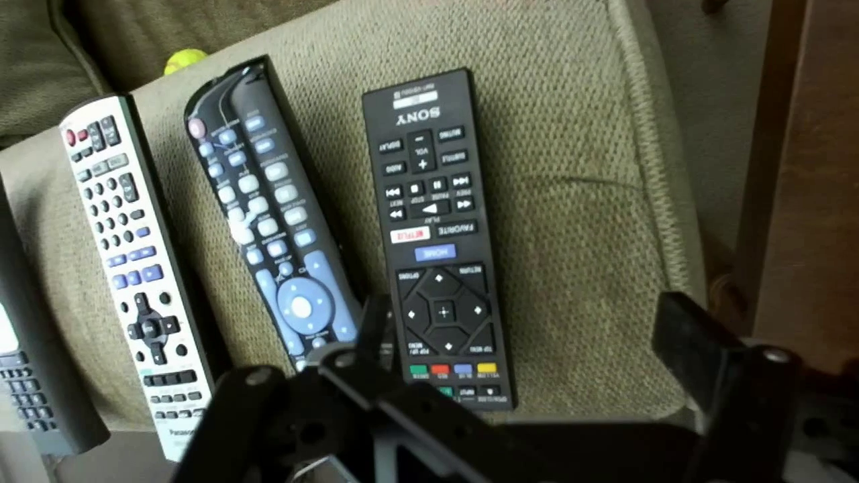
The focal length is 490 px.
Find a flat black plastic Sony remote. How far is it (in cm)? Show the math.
Pixel: (440, 251)
Edges: (385, 252), (489, 238)
Apparent size = sqrt((489 - 385)**2 + (252 - 238)**2) = 105 px
True size ~ 3.8 cm
Depth = focal length * true size / apparent size = 490 * 3.8 / 105 = 17.7 cm
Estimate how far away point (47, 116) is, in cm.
46.7
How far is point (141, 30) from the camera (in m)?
0.54
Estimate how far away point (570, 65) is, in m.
0.19
